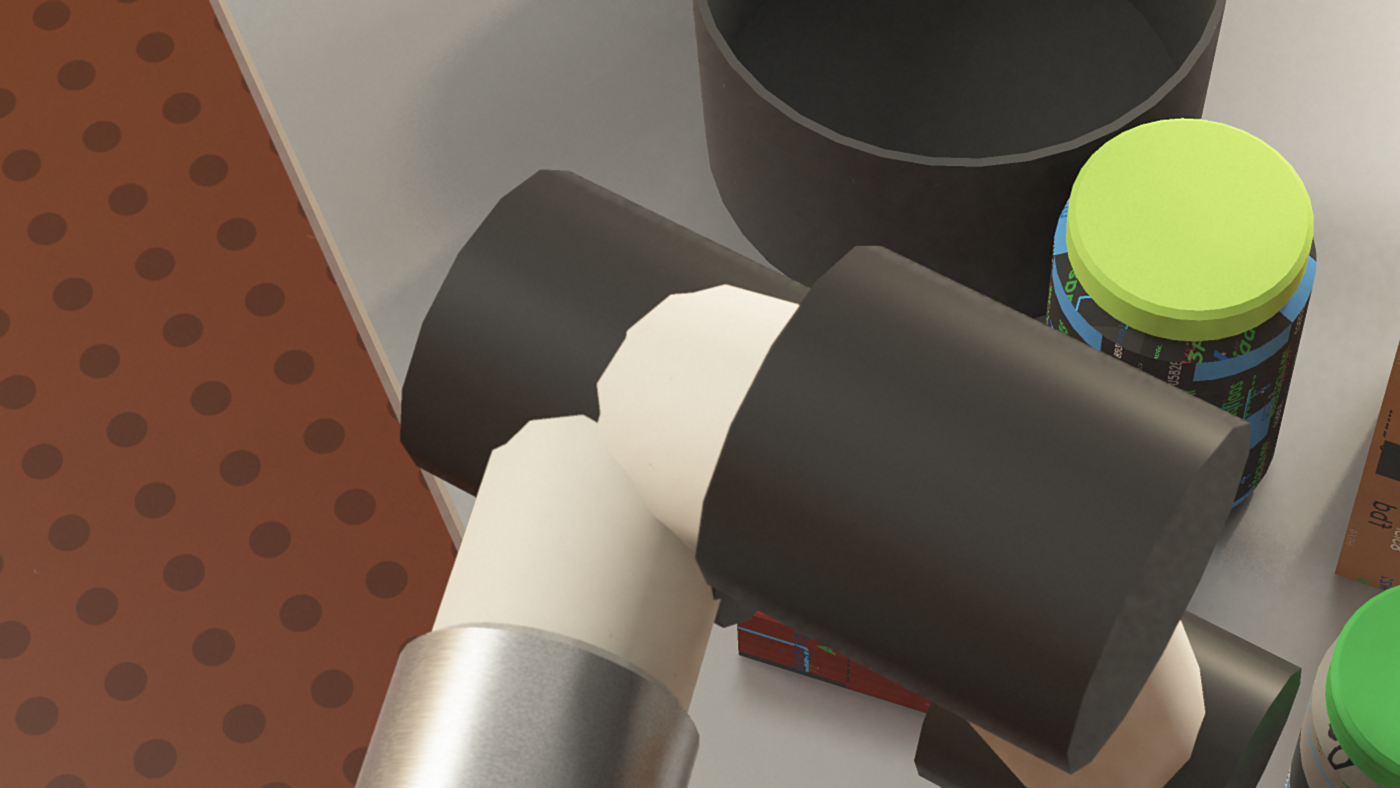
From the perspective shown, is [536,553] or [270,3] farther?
[270,3]

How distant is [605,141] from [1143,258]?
0.796ft

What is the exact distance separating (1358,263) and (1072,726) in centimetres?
54.2

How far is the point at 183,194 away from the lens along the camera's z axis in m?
2.102

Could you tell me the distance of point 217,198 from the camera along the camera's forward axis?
2099mm

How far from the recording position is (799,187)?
1030 mm

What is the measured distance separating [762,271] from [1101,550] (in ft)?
0.463

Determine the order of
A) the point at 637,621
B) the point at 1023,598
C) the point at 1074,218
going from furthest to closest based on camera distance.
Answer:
the point at 1074,218, the point at 637,621, the point at 1023,598

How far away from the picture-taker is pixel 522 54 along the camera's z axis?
113.5cm

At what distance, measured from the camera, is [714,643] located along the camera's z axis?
1.015 metres

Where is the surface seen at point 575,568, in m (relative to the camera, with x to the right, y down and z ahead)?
(-0.024, 0.034, 0.639)

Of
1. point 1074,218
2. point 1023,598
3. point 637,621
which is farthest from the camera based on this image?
point 1074,218

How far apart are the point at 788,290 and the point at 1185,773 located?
0.215 metres

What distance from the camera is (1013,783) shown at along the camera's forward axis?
2.751 feet

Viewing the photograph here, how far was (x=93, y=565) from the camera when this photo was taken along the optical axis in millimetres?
1963

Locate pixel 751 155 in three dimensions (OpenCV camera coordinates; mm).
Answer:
(16, -75, 1042)

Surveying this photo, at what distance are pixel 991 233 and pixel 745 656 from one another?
15.1 cm

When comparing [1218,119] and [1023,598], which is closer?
[1023,598]

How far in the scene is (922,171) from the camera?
99.3 centimetres

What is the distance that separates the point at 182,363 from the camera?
2.035 m

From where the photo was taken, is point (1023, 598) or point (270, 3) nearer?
point (1023, 598)

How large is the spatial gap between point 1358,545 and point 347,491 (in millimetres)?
1066

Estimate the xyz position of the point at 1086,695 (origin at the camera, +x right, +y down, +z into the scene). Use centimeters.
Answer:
(6.6, 5.2, 56.5)
